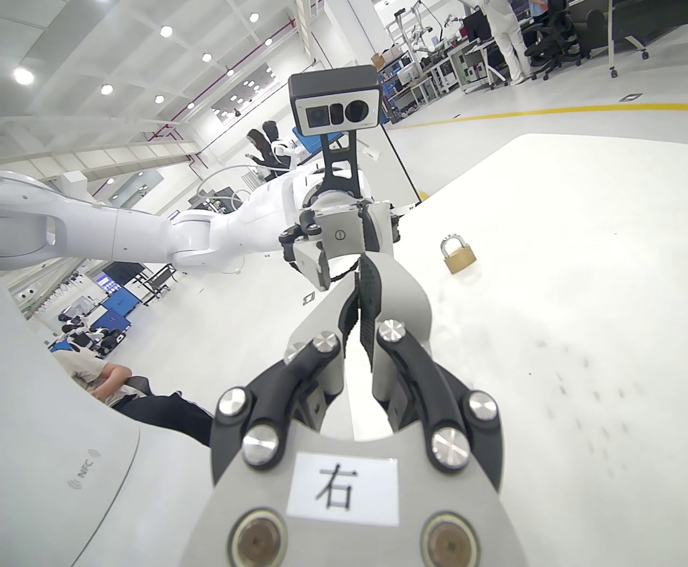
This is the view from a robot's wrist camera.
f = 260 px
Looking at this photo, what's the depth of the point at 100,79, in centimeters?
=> around 344.5cm
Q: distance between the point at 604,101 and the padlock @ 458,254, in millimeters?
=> around 2749mm
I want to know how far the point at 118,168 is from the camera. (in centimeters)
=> around 491.3cm
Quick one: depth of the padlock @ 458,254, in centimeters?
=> around 39.7cm
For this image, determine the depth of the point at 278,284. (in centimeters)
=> around 310.9cm
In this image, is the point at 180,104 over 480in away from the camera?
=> no
